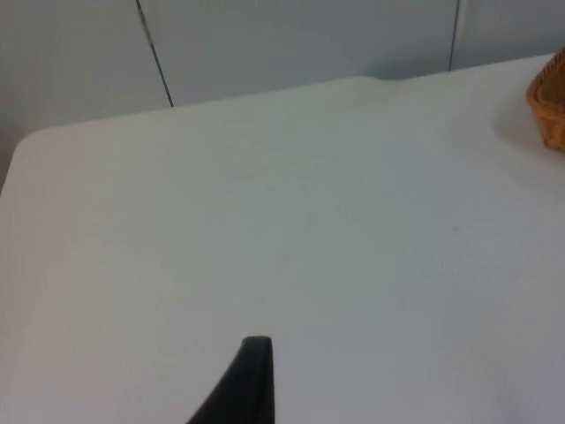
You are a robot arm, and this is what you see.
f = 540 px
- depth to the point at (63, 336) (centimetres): 51.0
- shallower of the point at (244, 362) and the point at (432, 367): point at (244, 362)
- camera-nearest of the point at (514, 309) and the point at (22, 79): point at (514, 309)
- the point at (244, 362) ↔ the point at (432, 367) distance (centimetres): 39.3
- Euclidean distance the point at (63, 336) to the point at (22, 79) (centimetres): 35.7
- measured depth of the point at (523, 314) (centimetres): 48.1
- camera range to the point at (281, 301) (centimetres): 51.3
